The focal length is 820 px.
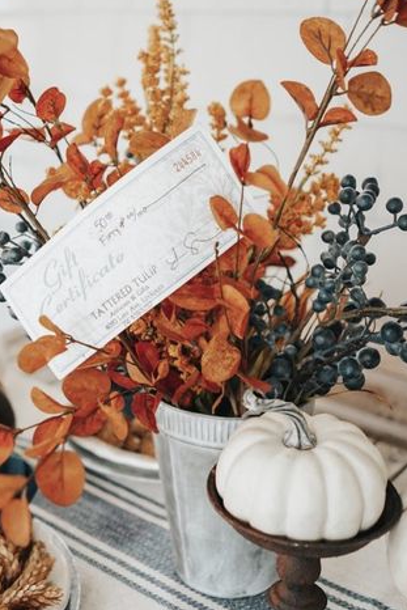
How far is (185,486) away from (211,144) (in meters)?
0.31

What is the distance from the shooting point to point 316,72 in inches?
58.5

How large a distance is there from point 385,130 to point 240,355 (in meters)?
0.92

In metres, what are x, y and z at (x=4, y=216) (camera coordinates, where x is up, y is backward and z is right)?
(0.23, -2.13, -0.52)

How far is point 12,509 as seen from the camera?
485 mm

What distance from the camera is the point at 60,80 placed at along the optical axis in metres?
1.88

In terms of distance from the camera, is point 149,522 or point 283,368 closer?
point 283,368

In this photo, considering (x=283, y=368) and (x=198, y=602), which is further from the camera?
(x=198, y=602)

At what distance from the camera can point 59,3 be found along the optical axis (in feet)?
5.97

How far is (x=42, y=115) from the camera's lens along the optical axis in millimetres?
600

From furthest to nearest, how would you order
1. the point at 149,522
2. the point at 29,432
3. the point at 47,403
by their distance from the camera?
the point at 29,432, the point at 149,522, the point at 47,403

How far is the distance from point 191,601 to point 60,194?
1.26 m

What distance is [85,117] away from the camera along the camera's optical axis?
67cm

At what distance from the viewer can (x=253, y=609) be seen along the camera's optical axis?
0.78 meters

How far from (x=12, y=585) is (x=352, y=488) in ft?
1.06

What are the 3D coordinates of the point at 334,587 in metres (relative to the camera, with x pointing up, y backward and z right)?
(-0.28, -0.83, 0.13)

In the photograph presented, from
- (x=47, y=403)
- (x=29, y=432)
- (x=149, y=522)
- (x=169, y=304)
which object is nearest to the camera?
(x=47, y=403)

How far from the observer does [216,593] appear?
0.79 metres

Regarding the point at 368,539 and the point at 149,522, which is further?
the point at 149,522

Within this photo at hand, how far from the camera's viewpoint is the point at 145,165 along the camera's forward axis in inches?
24.4

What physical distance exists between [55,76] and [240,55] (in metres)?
0.53

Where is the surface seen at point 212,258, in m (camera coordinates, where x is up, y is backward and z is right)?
(0.04, -0.65, 0.01)

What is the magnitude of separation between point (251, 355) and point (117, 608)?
10.8 inches
